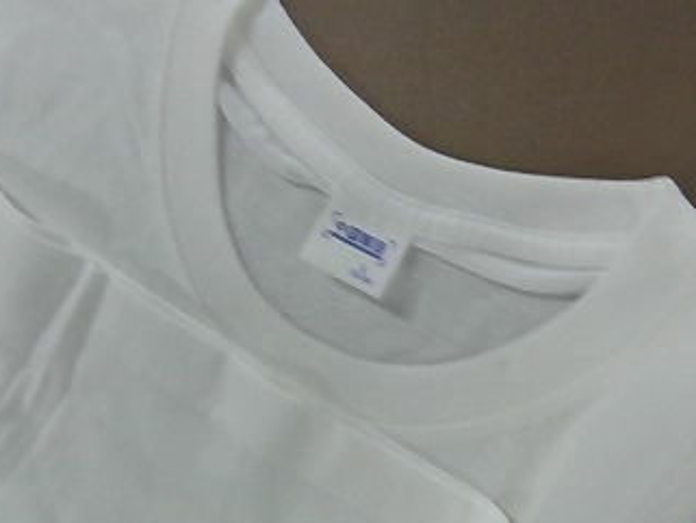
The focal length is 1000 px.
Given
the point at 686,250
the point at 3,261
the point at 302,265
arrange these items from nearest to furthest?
the point at 686,250, the point at 302,265, the point at 3,261

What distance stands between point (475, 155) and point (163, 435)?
0.481ft

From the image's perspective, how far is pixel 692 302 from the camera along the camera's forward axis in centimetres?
29.1

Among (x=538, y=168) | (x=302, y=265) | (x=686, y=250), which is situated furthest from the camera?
(x=302, y=265)

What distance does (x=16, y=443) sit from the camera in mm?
373

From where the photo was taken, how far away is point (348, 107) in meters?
0.333

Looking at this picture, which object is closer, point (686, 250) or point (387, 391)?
point (686, 250)

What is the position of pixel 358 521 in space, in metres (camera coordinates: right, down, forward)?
(0.004, 0.087, 0.336)

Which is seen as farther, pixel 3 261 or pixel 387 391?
pixel 3 261

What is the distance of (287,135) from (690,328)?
0.145 meters

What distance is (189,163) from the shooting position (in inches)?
13.70

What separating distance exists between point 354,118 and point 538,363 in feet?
0.329

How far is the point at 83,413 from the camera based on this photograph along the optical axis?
1.196 ft

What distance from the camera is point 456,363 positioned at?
12.80 inches

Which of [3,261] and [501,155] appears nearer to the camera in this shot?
[501,155]

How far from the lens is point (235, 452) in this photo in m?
0.349

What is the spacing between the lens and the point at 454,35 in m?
0.325

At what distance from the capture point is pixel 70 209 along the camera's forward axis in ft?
1.185

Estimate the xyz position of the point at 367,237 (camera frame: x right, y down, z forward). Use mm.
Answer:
(7, -8, 332)

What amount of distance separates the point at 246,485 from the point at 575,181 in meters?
0.152

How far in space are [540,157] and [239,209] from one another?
103mm

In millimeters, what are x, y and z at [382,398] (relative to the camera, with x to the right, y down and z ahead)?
(12, 46, 333)

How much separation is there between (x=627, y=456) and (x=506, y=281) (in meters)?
0.070
